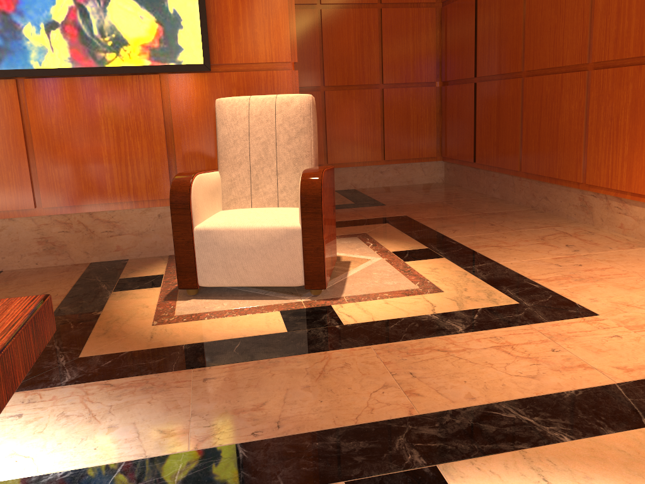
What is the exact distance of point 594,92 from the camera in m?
3.66

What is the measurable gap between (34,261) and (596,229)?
3617 millimetres

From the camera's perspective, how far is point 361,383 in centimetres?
182

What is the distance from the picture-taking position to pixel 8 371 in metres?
0.90

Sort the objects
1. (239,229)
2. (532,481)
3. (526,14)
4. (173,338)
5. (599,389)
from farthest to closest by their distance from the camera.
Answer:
(526,14) → (239,229) → (173,338) → (599,389) → (532,481)

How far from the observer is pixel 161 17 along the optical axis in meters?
3.22

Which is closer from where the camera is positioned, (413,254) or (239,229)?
(239,229)

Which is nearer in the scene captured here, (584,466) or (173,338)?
(584,466)

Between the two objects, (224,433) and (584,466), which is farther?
(224,433)

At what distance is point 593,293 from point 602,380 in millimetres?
859

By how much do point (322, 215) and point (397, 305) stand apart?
0.53 metres

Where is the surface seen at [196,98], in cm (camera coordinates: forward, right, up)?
(340, -77, 74)

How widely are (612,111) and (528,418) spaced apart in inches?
102

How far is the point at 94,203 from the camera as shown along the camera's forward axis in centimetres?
339

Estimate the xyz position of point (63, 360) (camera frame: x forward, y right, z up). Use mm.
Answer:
(2096, -973, -530)

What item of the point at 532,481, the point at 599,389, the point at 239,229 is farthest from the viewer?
the point at 239,229

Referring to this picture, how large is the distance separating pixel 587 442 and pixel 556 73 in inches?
127

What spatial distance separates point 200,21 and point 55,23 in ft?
2.60

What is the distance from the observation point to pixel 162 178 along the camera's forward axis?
11.3ft

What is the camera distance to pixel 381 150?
5999 millimetres

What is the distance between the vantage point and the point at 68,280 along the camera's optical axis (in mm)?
3123

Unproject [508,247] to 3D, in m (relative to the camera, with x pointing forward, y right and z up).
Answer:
(3.40, 1.13, -0.17)

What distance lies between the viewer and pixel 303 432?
1.57m
